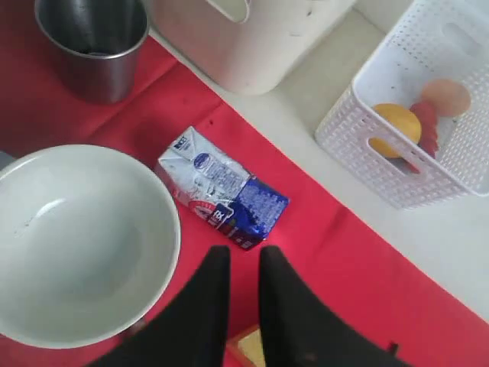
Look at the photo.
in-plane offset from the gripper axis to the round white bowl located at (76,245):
left by 0.123 m / down by 0.078 m
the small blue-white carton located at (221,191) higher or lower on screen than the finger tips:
higher
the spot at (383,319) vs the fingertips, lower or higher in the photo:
lower
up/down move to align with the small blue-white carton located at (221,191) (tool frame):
down by 0.043 m
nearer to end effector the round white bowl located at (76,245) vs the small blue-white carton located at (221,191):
the small blue-white carton
